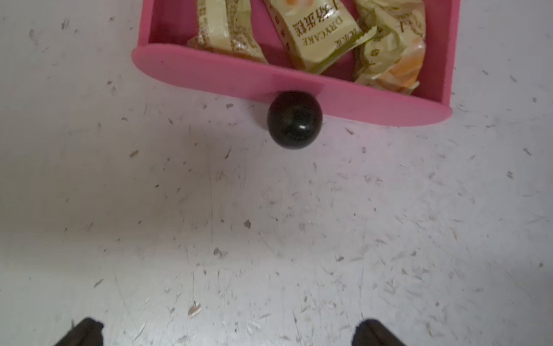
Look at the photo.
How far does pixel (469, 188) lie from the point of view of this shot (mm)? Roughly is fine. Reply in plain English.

About 227 mm.

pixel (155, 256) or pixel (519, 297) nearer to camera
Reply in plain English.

It looks like pixel (155, 256) is nearer.

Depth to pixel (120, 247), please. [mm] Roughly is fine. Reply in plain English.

147 mm from the camera.

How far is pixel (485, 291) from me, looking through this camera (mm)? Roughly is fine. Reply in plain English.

225 mm or so.

